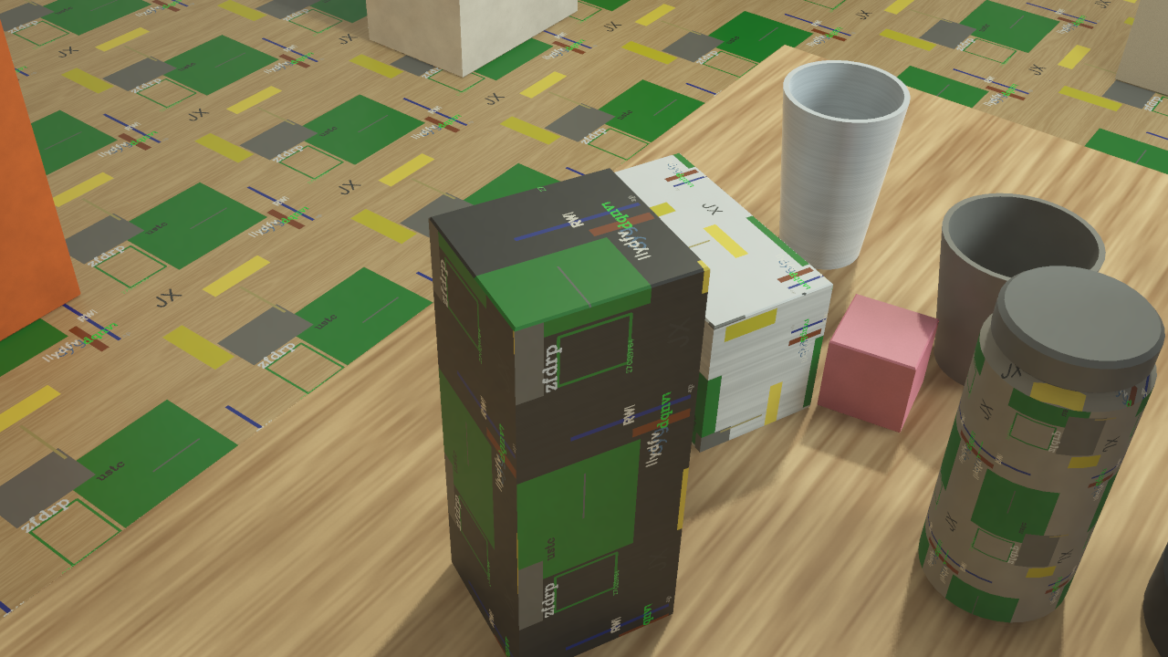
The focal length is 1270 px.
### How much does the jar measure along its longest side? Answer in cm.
About 15.1 centimetres.

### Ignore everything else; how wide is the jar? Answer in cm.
About 6.1 centimetres.

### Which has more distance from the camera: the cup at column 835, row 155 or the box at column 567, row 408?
The cup.

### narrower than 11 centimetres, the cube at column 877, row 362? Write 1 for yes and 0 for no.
1

